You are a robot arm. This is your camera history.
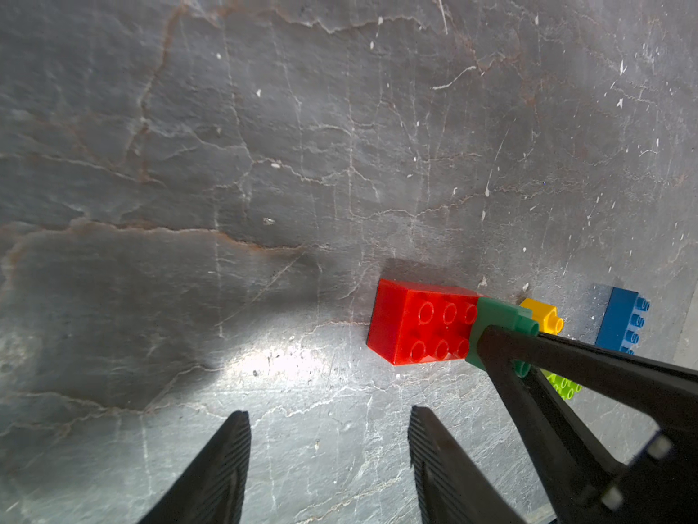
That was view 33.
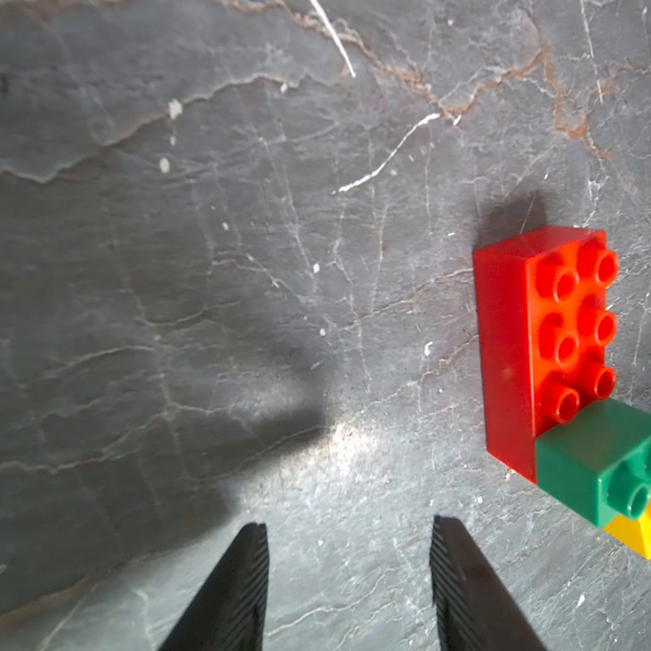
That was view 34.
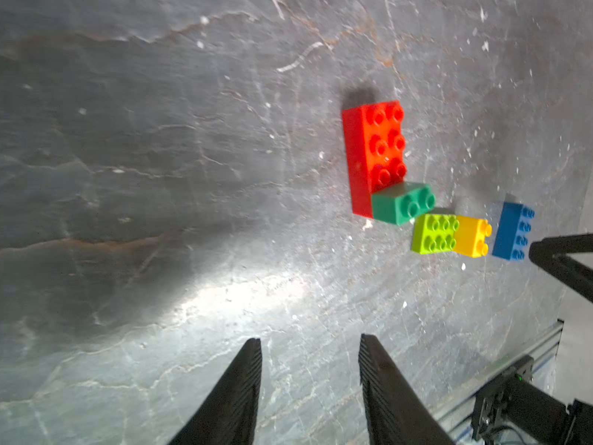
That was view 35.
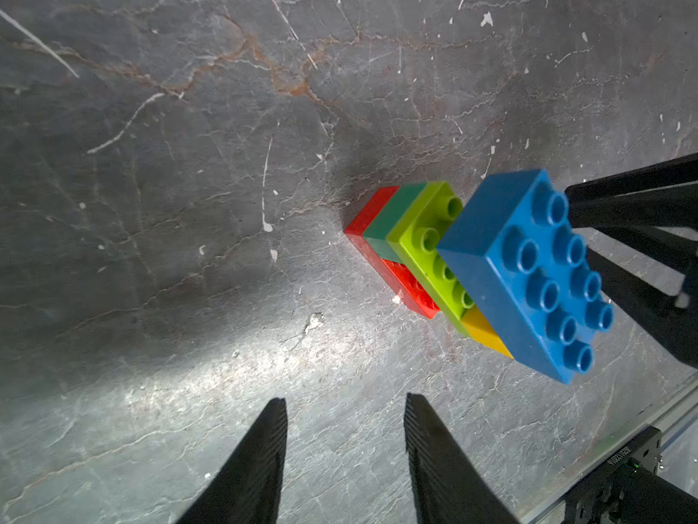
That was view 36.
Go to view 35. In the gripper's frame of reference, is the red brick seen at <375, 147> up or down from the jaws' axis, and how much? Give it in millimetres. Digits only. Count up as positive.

+56

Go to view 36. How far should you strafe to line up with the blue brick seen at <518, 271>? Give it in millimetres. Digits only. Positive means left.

-48

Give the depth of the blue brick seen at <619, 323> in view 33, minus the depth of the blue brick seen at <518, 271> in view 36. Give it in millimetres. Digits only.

216

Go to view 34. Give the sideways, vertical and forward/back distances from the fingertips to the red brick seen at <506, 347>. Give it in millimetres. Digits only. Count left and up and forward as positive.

-43, +23, +42

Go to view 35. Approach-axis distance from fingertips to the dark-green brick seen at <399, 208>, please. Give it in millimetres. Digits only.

63

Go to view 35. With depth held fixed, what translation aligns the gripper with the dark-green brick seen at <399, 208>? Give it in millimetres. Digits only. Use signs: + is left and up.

-50, +28

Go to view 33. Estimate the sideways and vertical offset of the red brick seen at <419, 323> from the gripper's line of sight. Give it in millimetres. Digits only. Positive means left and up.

-40, +4

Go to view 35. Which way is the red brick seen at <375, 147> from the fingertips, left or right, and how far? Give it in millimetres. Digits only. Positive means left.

-38

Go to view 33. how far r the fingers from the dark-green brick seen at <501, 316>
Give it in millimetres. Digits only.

97

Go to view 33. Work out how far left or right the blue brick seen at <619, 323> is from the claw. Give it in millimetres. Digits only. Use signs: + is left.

-286

